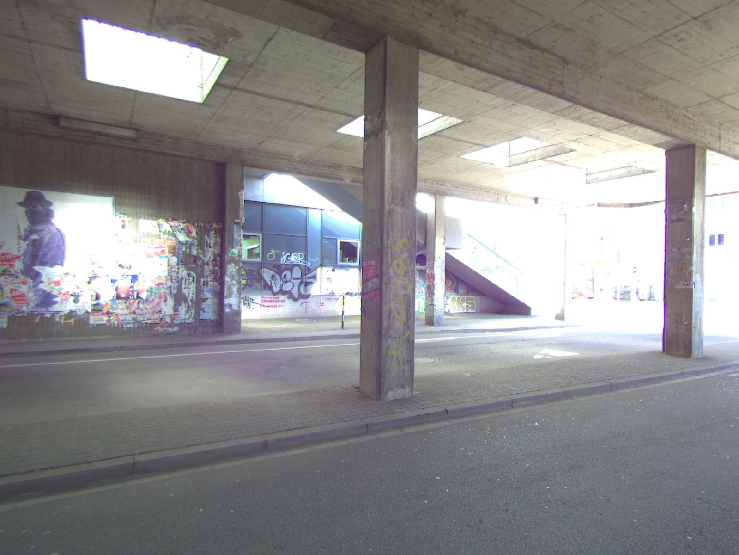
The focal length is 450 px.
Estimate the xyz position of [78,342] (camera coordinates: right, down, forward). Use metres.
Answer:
(-6.23, 1.35, 9.92)

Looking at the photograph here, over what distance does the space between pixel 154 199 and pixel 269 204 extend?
5.40m

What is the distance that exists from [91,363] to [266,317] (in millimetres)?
8280

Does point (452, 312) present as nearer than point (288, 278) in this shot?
No

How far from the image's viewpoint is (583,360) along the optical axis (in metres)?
7.84

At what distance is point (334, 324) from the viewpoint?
14.3m

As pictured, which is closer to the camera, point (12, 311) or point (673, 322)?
point (673, 322)

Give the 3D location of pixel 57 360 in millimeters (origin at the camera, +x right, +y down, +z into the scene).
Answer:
(-5559, 1408, 8237)

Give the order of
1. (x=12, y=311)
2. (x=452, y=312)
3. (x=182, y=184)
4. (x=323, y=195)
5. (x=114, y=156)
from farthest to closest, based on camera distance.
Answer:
(x=452, y=312) > (x=323, y=195) > (x=182, y=184) > (x=114, y=156) > (x=12, y=311)

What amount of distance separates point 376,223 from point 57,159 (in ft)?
30.3

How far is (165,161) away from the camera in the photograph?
1180 cm

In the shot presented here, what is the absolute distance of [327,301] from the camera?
17.9m

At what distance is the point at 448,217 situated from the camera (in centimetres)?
1696

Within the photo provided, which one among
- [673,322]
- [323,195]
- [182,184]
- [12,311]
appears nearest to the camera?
[673,322]

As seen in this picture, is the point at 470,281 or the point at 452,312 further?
the point at 470,281

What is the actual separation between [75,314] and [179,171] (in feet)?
13.6

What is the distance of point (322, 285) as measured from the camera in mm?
17768

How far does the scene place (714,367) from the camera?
7.89 metres

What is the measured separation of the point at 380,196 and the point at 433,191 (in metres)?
11.0

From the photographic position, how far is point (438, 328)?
579 inches

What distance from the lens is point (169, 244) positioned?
11.8m

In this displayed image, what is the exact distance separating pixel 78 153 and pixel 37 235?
2.03m

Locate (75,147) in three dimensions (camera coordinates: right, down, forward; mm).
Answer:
(-6881, -2907, 10845)
